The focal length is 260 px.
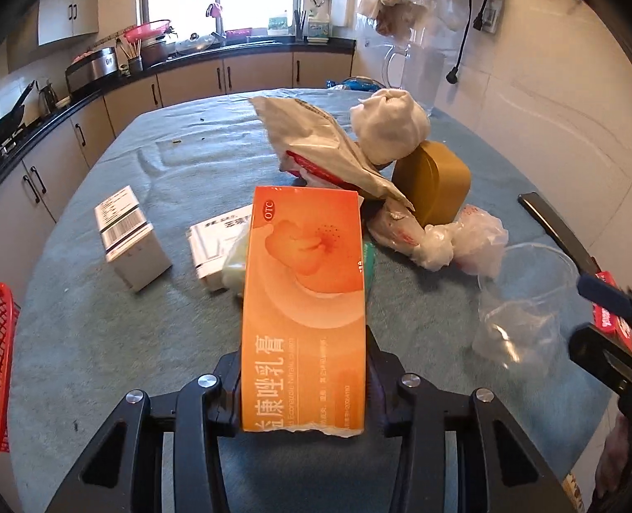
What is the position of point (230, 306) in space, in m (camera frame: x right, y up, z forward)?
(-0.049, -0.029, 0.138)

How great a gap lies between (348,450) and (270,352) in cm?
6.6

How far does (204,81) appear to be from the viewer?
101.1 cm

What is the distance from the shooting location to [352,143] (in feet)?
0.543

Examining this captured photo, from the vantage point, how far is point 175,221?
18.0 cm

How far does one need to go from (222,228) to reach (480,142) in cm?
49.4

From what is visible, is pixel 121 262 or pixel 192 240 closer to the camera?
pixel 121 262

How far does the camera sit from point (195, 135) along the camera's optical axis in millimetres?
288

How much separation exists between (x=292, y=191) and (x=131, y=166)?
0.880ft

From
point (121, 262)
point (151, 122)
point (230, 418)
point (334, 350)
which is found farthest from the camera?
point (151, 122)

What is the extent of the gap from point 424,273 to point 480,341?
6.2 centimetres

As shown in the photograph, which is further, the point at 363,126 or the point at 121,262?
the point at 363,126

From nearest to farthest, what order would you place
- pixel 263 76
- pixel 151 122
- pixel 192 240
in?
pixel 192 240, pixel 151 122, pixel 263 76

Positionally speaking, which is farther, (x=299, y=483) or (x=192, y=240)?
(x=192, y=240)

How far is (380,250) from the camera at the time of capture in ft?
0.575

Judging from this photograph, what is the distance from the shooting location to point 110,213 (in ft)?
0.439

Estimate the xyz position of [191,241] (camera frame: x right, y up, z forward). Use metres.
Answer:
(-0.080, 0.010, 0.149)

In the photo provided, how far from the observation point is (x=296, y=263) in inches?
3.77

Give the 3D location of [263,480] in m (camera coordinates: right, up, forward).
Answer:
(-0.023, -0.100, 0.079)

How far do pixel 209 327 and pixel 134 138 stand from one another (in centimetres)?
36.9

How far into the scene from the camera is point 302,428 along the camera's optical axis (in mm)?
73

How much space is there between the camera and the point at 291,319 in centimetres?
8.8

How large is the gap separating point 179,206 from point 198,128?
0.623ft
